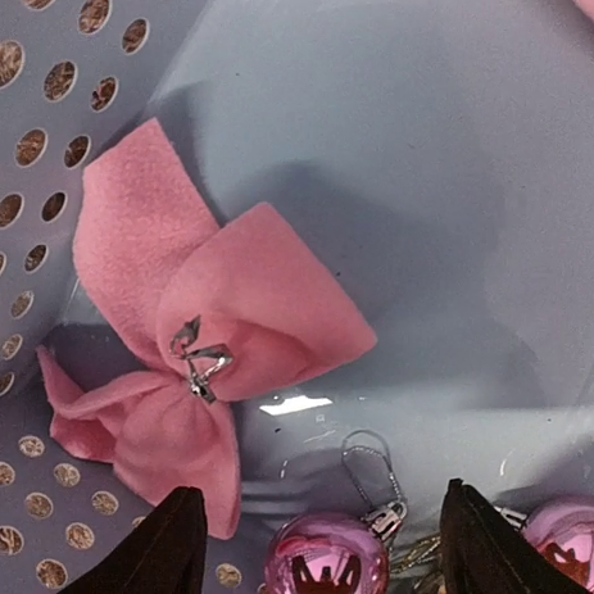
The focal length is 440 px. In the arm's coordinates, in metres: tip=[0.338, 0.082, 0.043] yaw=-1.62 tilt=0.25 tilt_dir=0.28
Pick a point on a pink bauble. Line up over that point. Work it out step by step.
Pink bauble: pixel (577, 533)
Where the gripper would land: (331, 447)
Error right in the picture ≈ 0.074 m
Error up in the picture ≈ -0.022 m
Picture right, in the arm's axes = (cos(yaw), sin(yaw)) = (cos(-1.62), sin(-1.62)) = (-0.049, -0.999)
Picture up, in the arm's axes = (-sin(yaw), cos(yaw)) = (0.999, -0.049)
Move = error right * picture right + error up * picture up = 0.074 * (-0.049, -0.999) + (-0.022) * (0.999, -0.049) = (-0.026, -0.073) m
Target = tip + move = (0.338, 0.082) + (-0.026, -0.073) = (0.312, 0.009) m
Distance to move = sqrt((-0.026)^2 + (-0.073)^2) = 0.077 m
Lined up already (within 0.02 m)? 0.077 >= 0.02, so no
